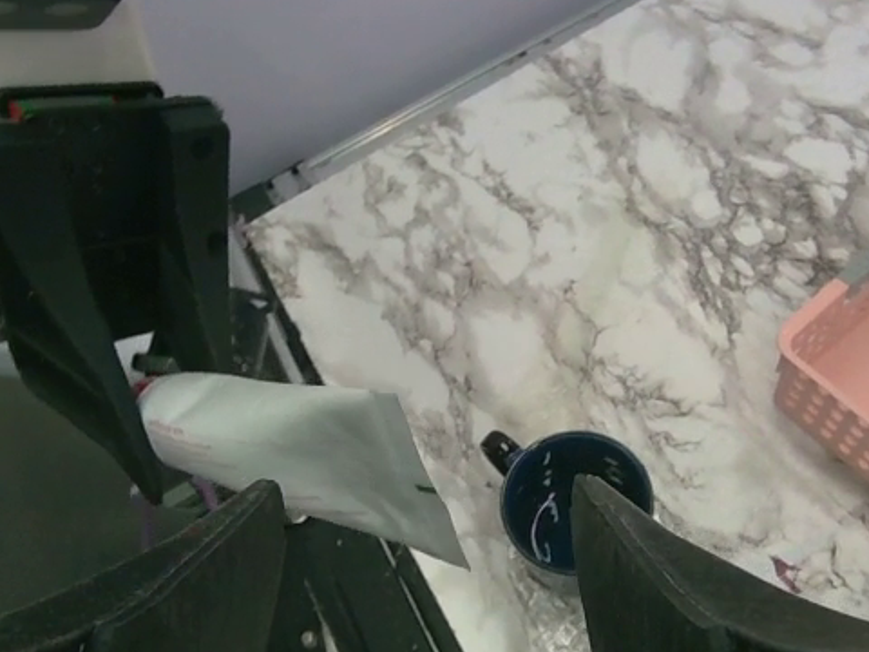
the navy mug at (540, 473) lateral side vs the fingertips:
right
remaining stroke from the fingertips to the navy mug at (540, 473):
17 cm
